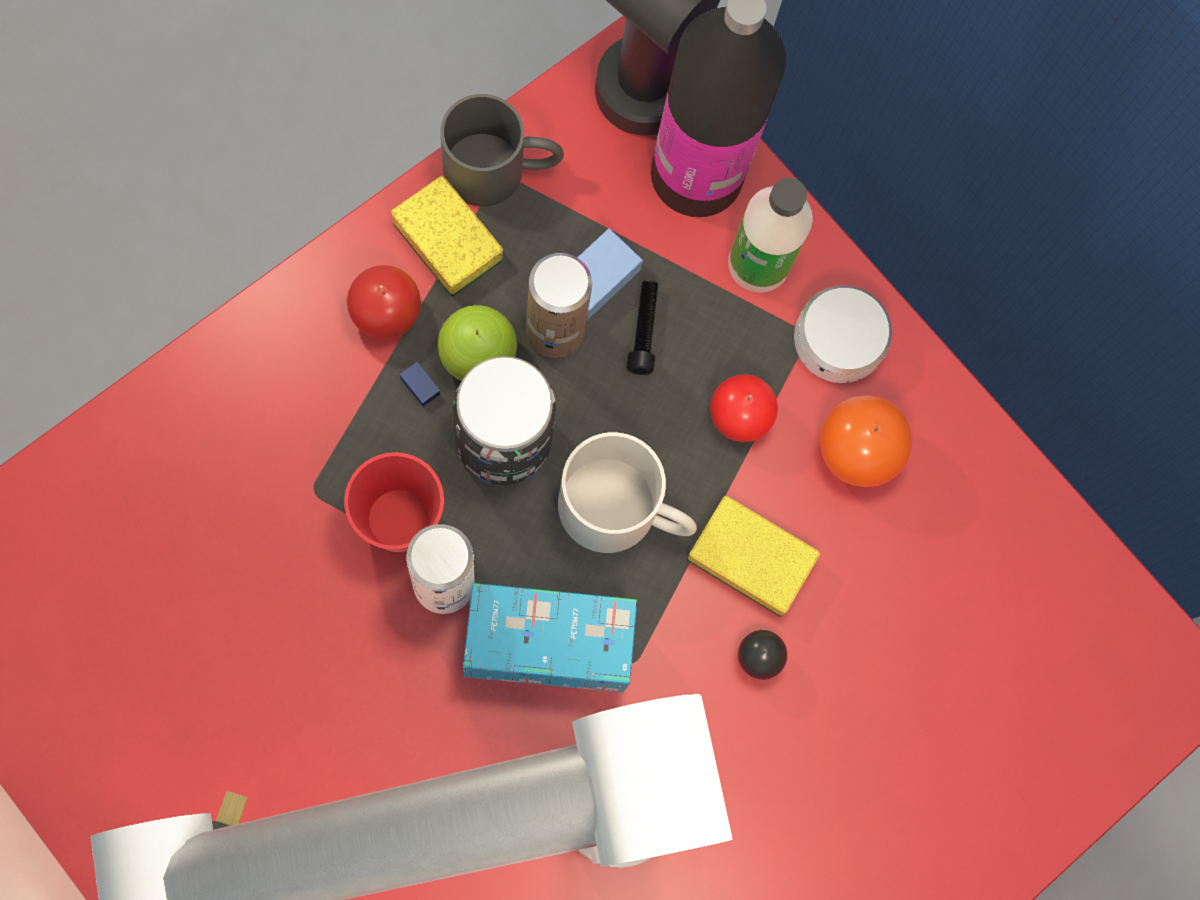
Question: What's the camera depth reading for the point at x=382, y=308 (feet)? Leave out the unit.
Answer: 4.8

Question: Depth estimate for the bottle at x=770, y=236, please. (in feet) Leave out the unit.
Answer: 4.7

Question: Can you tell how far the can at x=558, y=304 is from the camera (feet)? Leave out the unit.
Answer: 4.6

Question: Work out how far the jar at x=504, y=420 is from the camera's viewpoint. (in feet) Leave out the unit.
Answer: 4.5

Question: Report the depth value at the mug at x=488, y=144. (in feet) Leave out the unit.
Answer: 5.1

